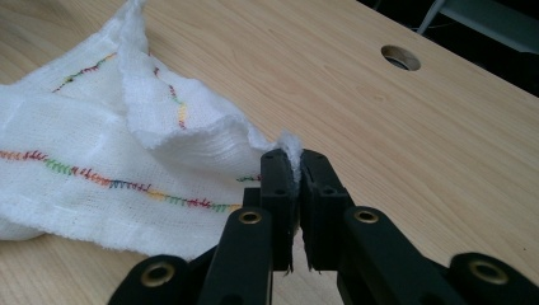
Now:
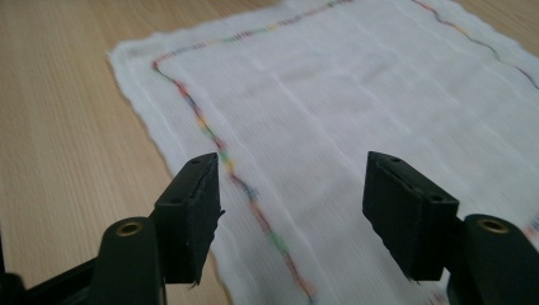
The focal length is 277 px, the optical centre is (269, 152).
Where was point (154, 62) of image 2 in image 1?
out of view
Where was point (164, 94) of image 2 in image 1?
out of view
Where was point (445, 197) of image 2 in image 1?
on the gripper
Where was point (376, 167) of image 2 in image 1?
on the gripper
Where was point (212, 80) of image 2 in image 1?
out of view
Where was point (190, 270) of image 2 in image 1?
on the gripper
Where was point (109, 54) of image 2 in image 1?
out of view
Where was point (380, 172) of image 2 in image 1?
on the gripper
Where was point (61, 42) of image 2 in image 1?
out of view
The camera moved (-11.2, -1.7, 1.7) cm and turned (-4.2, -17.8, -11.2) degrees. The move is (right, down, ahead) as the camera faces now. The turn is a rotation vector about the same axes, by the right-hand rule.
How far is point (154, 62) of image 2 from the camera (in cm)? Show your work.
Match in image 1: out of view, so can't triangulate
Estimated depth ≈ 20.1 cm
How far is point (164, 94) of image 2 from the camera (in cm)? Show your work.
Match in image 1: out of view, so can't triangulate
Estimated depth ≈ 18.6 cm
